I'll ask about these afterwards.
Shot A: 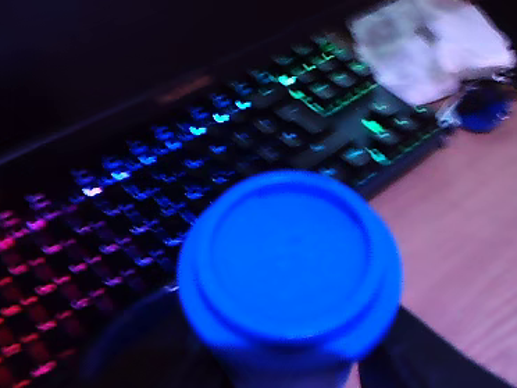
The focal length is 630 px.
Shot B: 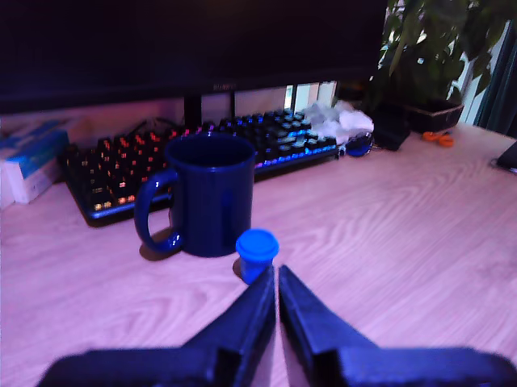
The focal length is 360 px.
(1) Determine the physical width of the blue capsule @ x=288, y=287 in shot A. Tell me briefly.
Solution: Just about 3.4 centimetres.
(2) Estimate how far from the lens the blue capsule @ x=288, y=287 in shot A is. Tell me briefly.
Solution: About 9.6 centimetres from the camera.
